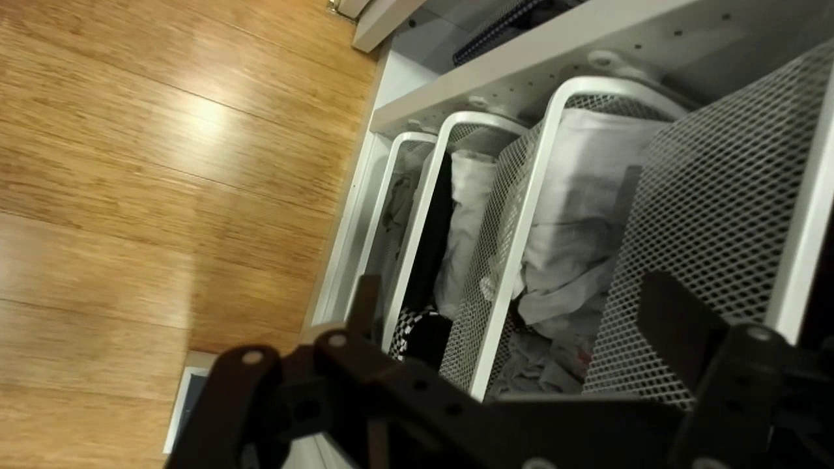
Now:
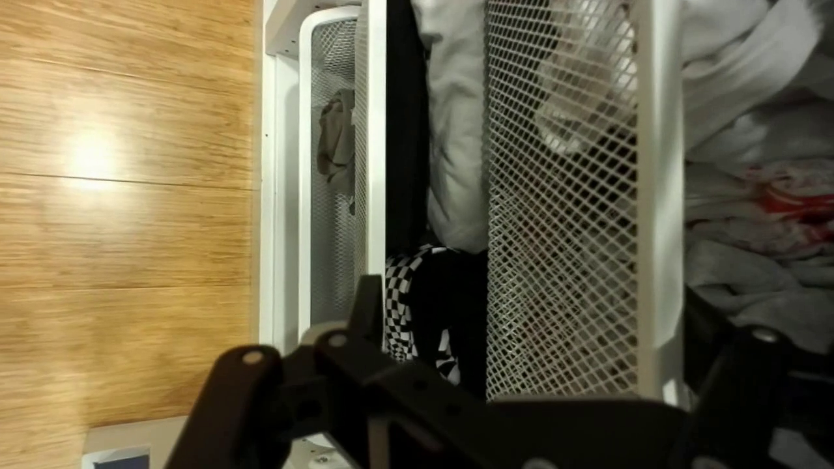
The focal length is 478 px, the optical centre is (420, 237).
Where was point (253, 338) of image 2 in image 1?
[306, 321]
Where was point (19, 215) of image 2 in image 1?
[186, 201]
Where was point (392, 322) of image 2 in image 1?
[396, 347]
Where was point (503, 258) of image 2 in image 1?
[459, 331]
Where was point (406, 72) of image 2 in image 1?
[439, 213]
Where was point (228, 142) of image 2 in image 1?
[326, 179]
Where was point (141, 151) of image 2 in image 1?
[269, 174]
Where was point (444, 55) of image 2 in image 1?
[460, 213]
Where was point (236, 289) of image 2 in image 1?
[304, 282]
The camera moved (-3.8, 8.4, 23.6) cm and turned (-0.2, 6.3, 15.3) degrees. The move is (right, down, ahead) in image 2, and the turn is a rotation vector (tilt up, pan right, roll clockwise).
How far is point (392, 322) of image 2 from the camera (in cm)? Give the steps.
In image 1: (396, 347)
Lens distortion: small
Without the rotation = (396, 347) rotated by (0.2, -6.3, -15.3) degrees = (374, 356)
Disparity in y = 356 − 322 = 34 px
Pixels from centre = 356 − 237 = 119 px
Depth = (focal length × move down − pixels from centre × move ahead) ÷ disparity = (478 × 8.4 − 119 × 23.6) ÷ 34 = (4015.2 − 2808.4) ÷ 34 = 1206.8 ÷ 34 = 35.5 cm
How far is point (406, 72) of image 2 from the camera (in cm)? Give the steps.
In image 1: (439, 213)
Lens distortion: small
Without the rotation = (439, 213) rotated by (0.2, -6.3, -15.3) degrees = (380, 214)
Disparity in y = 214 − 72 = 142 px
Pixels from centre = 214 − 237 = -23 px
Depth = (focal length × move down − pixels from centre × move ahead) ÷ disparity = (478 × 8.4 − (-23) × 23.6) ÷ 142 = (4015.2 − (-542.8)) ÷ 142 = 4558 ÷ 142 = 32.1 cm
